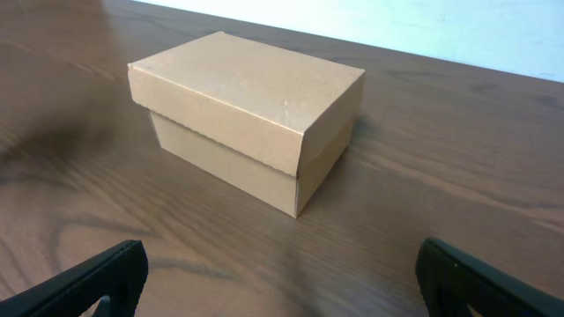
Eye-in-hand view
> What left-right and up-down translation of the end effector aligns it with the box @ [251, 102], leaving depth alone? A rough figure will do. Spell it out.
Left by one inch, up by one inch.
> How far in the gripper's pointing direction does the box @ [251, 102] lie beyond the fingertips? A rough figure will do. Spell it out.
Six inches.
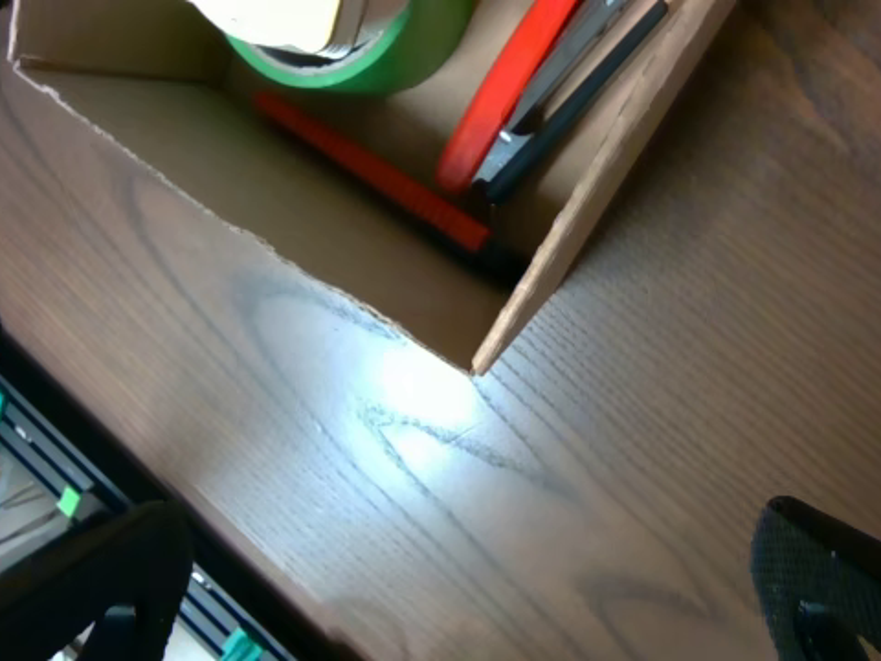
> What left-right and up-down translation of the end effector aligns it with the box @ [131, 61], leaving depth alone? A rough figure will do. Spell it out.
Left by five inches, up by three inches.
> How far in the gripper's pointing direction does the box @ [131, 61] lie beyond the fingertips? A rough figure will do. Spell it out.
Seven inches.
